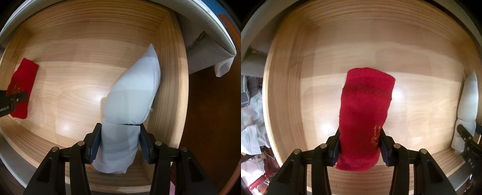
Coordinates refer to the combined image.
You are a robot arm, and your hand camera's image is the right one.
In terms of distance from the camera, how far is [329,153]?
7.0 centimetres

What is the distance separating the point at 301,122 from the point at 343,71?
0.113 metres

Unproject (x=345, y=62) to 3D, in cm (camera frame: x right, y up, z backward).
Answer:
(-2.3, 6.5, -13.8)

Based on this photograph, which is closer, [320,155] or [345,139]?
[320,155]

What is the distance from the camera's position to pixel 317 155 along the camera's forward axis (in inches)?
2.38

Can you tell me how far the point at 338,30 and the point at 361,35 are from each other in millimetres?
48

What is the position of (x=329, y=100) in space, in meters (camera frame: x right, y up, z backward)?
(-0.049, 0.003, -0.144)

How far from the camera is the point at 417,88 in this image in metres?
0.135

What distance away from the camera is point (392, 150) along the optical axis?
7.2cm

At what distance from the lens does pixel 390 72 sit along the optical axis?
0.135 meters

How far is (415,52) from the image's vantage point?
0.424 feet

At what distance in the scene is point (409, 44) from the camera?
0.128 meters

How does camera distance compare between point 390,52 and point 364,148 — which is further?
point 390,52

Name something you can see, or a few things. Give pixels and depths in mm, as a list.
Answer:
- folded red underwear (366,115): 90 mm
- open wooden drawer (286,93): 102 mm

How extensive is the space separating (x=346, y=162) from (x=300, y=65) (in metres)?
0.165

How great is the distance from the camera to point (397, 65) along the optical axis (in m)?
0.134

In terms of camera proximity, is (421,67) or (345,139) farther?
(421,67)

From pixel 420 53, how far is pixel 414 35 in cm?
4.4
